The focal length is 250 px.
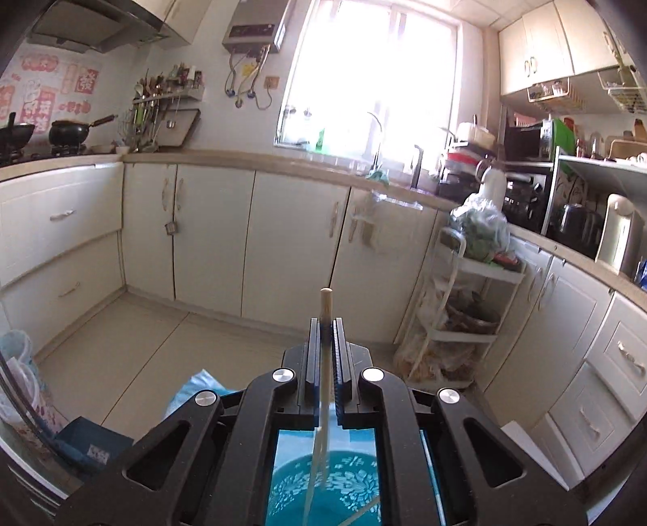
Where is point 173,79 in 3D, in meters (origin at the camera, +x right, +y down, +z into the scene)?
(-0.947, -1.164, 1.044)

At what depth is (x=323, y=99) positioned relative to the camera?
1281 millimetres

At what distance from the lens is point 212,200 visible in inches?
36.08

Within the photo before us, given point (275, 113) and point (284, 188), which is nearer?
point (284, 188)

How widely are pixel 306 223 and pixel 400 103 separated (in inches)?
41.91

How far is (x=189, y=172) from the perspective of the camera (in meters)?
0.874

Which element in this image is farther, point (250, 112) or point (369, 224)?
point (250, 112)

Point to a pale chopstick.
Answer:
(326, 302)

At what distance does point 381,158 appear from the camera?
1.385 metres

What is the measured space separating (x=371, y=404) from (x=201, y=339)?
111.9 centimetres

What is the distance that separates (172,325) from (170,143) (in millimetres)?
1036

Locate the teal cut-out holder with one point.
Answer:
[327,491]

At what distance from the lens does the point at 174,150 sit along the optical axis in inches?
47.18

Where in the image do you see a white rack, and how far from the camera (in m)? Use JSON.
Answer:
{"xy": [464, 307], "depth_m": 0.877}

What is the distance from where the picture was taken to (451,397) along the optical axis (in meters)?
0.061

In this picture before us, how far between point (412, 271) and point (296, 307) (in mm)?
522

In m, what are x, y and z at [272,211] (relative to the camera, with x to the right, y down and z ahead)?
(-0.190, -0.199, 0.933)

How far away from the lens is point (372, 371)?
3.09 inches

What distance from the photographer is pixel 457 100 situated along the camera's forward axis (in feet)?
3.926

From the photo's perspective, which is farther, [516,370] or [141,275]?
[141,275]
